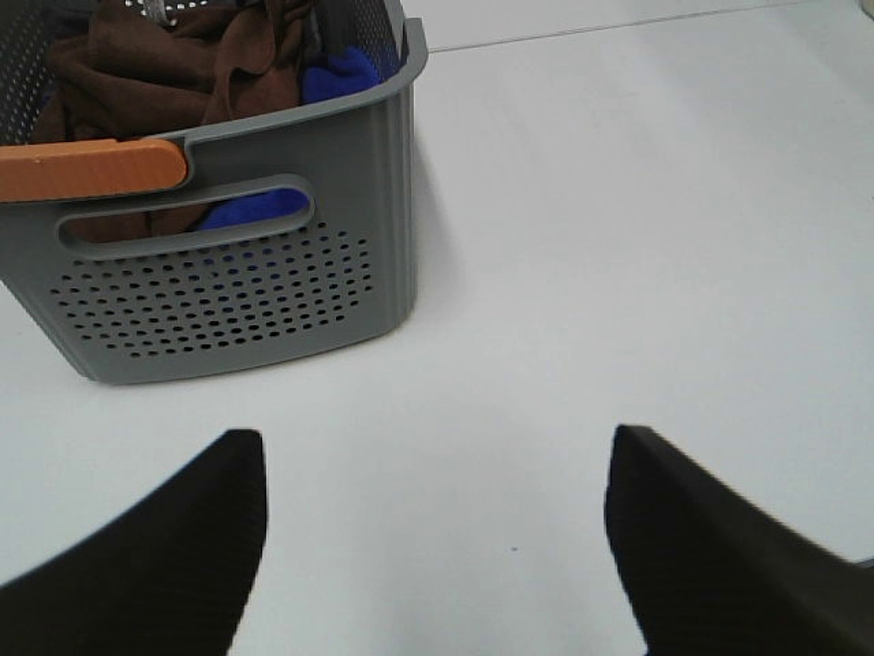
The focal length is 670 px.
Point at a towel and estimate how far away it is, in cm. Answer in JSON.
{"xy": [150, 69], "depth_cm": 44.7}
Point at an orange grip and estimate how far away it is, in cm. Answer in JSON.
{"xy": [89, 171], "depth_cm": 28.9}
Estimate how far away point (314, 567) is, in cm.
35.9
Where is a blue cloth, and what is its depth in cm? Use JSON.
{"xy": [343, 74], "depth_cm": 57.7}
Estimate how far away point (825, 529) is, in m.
0.36
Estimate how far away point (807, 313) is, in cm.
46.5
